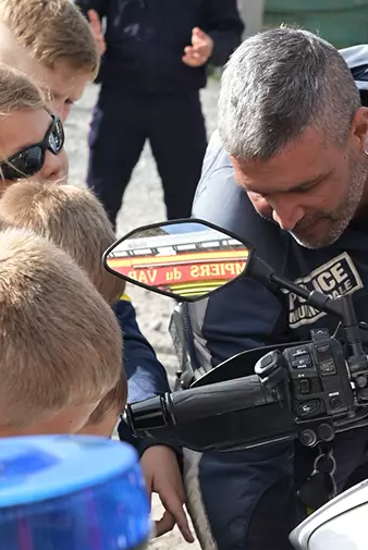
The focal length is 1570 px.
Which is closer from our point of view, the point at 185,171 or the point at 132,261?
the point at 132,261

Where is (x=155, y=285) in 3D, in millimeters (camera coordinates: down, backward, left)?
(13, -1884, 35)

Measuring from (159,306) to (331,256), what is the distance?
15.7 feet

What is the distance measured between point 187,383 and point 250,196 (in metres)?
0.52

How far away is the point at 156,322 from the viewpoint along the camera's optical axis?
7048mm

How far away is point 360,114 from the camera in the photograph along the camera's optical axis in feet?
8.50

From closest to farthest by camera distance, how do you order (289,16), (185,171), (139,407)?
(139,407), (185,171), (289,16)

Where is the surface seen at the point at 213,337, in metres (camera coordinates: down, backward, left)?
(0.11, -2.66, -0.05)

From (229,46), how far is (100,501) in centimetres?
702

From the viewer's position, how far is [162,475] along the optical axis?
8.80ft

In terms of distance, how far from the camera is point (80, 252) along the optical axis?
278 cm

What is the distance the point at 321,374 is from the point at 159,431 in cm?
22

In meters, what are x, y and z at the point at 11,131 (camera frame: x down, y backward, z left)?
(-0.30, -3.30, 0.36)

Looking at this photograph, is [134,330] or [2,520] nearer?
[2,520]

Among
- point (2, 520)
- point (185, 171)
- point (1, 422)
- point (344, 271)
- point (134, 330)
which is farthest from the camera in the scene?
point (185, 171)

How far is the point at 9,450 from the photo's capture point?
0.82 meters

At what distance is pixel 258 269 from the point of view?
1.91 m

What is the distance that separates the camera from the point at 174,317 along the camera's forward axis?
2666 mm

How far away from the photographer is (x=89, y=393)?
66.6 inches

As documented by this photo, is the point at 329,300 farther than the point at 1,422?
Yes

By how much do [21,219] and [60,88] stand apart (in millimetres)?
1181

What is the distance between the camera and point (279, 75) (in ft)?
8.44

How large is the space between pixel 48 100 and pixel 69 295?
6.88ft
